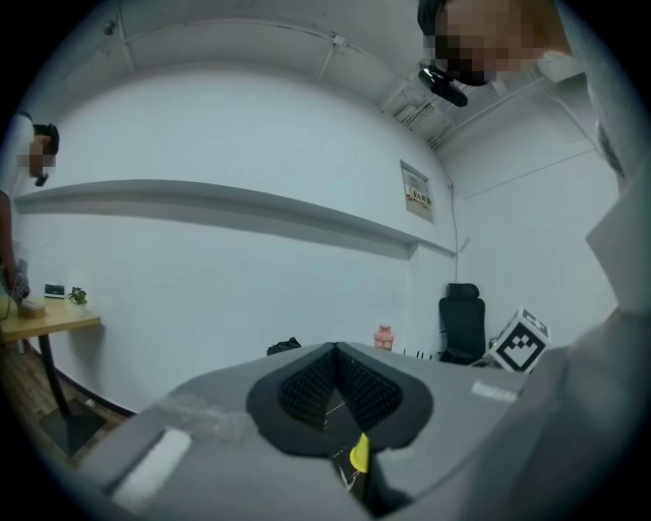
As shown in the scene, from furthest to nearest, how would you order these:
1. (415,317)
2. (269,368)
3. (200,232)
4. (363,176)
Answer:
(415,317), (363,176), (200,232), (269,368)

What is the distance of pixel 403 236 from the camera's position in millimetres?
1098

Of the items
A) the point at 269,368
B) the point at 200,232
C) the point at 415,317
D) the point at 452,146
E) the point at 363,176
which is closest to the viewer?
the point at 269,368

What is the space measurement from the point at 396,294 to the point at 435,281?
434mm

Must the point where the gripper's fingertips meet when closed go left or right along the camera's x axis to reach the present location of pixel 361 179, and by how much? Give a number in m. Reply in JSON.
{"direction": "right", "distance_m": 0.205}

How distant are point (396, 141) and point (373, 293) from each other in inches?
57.71

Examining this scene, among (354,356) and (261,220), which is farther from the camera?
(261,220)

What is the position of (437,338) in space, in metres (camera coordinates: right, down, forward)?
(0.987, 0.673, 1.148)

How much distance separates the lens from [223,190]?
2.098 ft

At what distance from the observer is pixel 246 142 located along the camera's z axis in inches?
25.76

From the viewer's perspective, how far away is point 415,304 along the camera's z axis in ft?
3.68

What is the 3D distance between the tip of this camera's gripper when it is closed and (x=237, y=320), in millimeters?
792

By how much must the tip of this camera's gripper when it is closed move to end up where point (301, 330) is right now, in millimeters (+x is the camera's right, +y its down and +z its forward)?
(-165, 317, 708)

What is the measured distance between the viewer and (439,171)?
149.9 cm

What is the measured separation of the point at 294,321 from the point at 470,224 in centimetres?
190.1

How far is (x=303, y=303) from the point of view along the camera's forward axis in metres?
0.84

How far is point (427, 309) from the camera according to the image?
44.20 inches

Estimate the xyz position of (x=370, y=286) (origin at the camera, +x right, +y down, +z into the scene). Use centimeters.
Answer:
(28.7, 15.2, 104.0)

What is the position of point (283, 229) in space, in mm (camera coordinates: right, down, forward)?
(-266, -203, 851)

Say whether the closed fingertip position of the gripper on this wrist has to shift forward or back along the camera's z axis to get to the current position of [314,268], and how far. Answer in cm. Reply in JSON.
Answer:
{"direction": "forward", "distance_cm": 78.8}

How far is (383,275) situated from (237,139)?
50.61 inches

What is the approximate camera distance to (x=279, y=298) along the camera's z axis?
795 millimetres

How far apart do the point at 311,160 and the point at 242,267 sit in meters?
0.72

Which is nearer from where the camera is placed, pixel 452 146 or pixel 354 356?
pixel 354 356

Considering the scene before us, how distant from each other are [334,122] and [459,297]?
183.0cm

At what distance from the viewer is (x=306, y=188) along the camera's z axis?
2.509 ft

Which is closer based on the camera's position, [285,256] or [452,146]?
[285,256]
